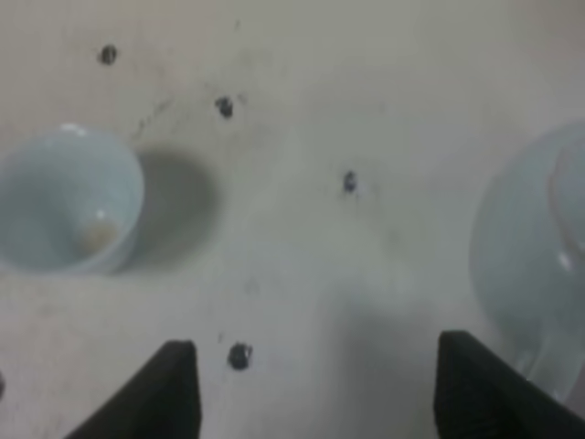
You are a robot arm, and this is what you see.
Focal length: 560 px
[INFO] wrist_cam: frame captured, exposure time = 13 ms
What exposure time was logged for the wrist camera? 13 ms
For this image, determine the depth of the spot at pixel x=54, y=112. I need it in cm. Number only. 26.3
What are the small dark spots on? The pale, worn surface
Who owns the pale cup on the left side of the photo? The photo can't show who owns the cup.
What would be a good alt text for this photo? A blurry view past two black gripper fingers shows a pale cup and another pale, rounded object on a worn, spotted surface.
